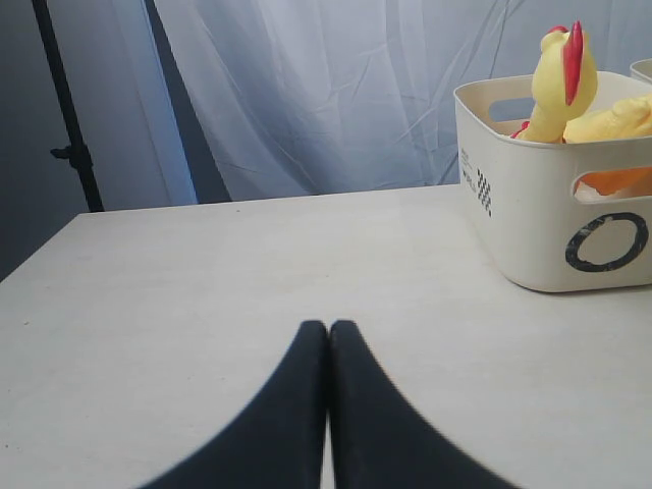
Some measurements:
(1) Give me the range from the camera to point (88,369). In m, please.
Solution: Its depth is about 0.43m.
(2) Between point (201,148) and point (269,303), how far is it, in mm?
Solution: Roughly 610mm in a straight line.
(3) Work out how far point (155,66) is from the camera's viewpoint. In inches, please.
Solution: Roughly 38in from the viewpoint.
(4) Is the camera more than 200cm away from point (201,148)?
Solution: no
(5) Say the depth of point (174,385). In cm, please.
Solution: Roughly 41cm.
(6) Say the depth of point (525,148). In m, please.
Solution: About 0.40m from the camera.
